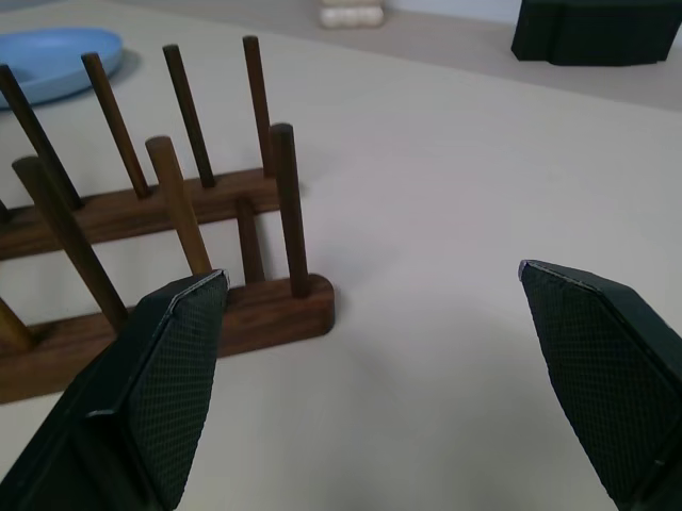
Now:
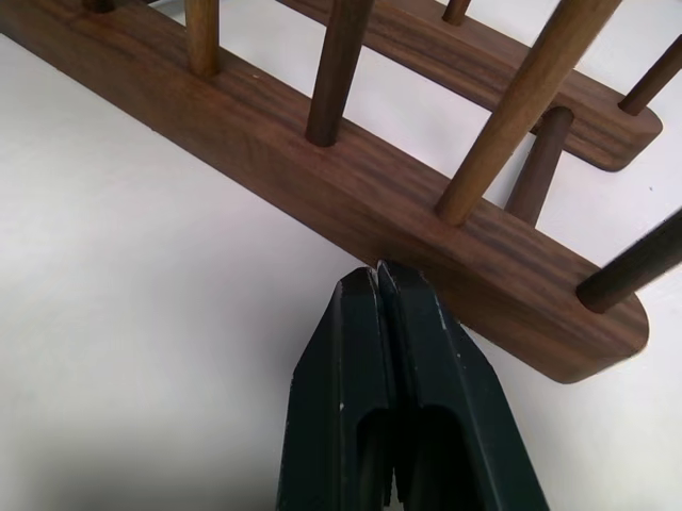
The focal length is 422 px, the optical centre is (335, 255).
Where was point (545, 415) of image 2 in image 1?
[296, 418]
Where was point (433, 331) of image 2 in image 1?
on the gripper
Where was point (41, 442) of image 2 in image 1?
out of view
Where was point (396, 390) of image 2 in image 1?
on the gripper
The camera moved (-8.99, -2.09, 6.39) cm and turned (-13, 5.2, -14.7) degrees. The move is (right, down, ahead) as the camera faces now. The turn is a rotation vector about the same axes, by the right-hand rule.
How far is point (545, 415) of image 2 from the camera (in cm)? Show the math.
Match in image 1: (296, 418)
Lens distortion: small
Without the rotation = (296, 418) rotated by (13, -5.2, 14.7) degrees = (234, 299)
Parallax in x = 234 - 545 = -311 px
Pixels from centre = 234 - 335 = -101 px
Depth = (focal length * move right - pixels from centre * move ahead) / parallax = (422 * (-8.99) - (-101) * 6.39) / (-311) = (-3793.78 - (-645.39)) / (-311) = -3148.39 / (-311) = 10.1 cm
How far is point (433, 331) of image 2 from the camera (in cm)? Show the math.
Match in image 1: it moves with the camera, so can't triangulate
Estimated depth: about 6.8 cm
